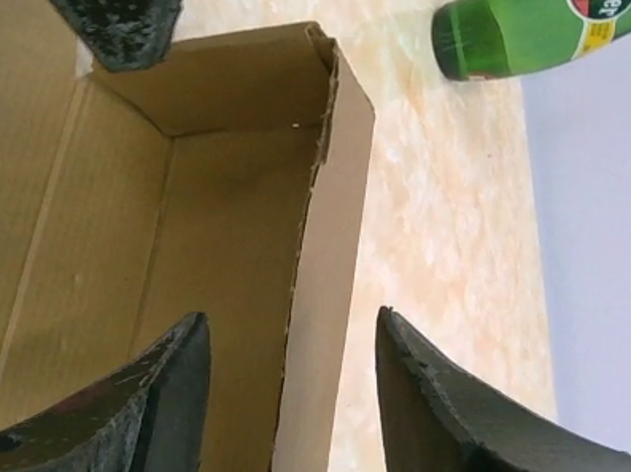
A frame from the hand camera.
Straight-line range from the fingertips to the cardboard @ (x=18, y=218): 4.4 inches.
